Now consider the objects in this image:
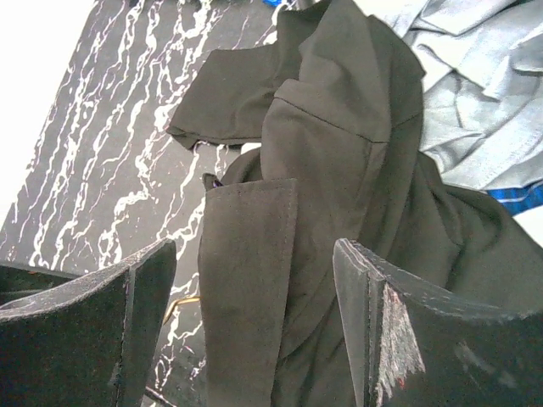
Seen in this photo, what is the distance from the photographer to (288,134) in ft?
0.772

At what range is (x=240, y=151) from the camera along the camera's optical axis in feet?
1.467

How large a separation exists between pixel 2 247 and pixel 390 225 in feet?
2.160

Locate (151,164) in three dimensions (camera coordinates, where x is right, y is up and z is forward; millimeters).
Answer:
(-180, 64, 498)

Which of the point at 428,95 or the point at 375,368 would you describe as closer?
the point at 375,368

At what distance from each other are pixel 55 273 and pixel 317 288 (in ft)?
0.498

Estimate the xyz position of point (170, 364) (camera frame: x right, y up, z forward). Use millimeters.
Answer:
(-131, -204, 430)

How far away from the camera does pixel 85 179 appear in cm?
54.1

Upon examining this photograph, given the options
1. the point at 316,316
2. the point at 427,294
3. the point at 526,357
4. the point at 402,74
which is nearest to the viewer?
the point at 526,357

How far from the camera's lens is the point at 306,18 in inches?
15.08

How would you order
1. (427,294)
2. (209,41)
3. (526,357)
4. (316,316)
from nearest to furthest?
(526,357) < (427,294) < (316,316) < (209,41)

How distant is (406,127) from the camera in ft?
0.942

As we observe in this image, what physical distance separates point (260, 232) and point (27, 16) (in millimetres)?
632

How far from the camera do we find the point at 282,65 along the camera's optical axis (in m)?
0.408

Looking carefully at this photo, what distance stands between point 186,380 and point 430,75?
0.444 meters

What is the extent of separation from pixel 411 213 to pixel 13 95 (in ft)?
2.189

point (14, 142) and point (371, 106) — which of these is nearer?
point (371, 106)

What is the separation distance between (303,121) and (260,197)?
6.9cm

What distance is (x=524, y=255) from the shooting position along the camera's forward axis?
25.6 centimetres

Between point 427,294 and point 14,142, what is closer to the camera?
point 427,294

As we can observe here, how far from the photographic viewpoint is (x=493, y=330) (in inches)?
2.08

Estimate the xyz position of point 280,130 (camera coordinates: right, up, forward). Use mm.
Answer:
(6, 54, 238)

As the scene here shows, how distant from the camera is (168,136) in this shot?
1.625ft
